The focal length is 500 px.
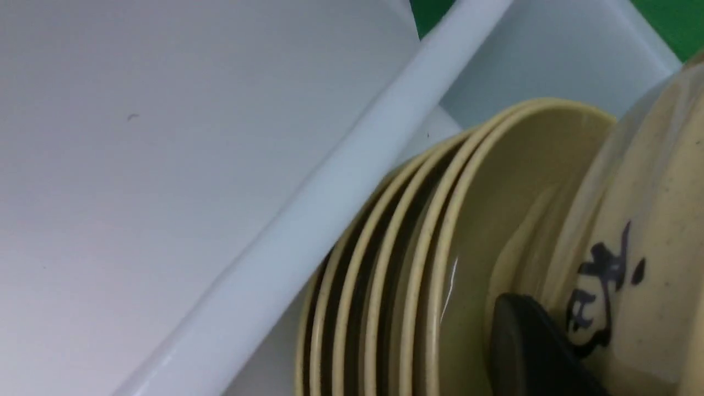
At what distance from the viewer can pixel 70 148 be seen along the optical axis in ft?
0.906

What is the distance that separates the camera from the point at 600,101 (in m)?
0.287

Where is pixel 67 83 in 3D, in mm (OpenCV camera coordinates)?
(-162, -65, 287)

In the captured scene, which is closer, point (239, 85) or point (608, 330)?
point (608, 330)

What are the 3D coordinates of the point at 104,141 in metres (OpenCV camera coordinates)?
(-0.141, -0.032, 0.286)

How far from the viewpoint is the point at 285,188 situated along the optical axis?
32.5cm

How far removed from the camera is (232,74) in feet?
1.106

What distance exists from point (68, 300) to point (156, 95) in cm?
13.0

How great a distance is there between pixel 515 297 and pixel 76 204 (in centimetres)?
24.3

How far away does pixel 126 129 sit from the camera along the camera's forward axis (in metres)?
0.294

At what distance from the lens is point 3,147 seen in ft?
0.855

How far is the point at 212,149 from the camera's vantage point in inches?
12.34

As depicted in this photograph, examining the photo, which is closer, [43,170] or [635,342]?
[635,342]

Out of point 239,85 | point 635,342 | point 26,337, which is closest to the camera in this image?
point 635,342

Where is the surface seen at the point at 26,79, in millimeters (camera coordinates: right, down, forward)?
(-180, -66, 277)

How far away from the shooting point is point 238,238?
300mm

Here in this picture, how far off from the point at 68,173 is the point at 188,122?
7.4 centimetres

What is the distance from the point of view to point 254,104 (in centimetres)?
33.7

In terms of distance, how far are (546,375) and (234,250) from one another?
0.236m

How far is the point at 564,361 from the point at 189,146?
266 millimetres

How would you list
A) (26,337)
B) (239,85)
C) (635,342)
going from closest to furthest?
(635,342) → (26,337) → (239,85)

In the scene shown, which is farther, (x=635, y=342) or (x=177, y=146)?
(x=177, y=146)

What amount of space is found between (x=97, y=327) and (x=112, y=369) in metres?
0.022
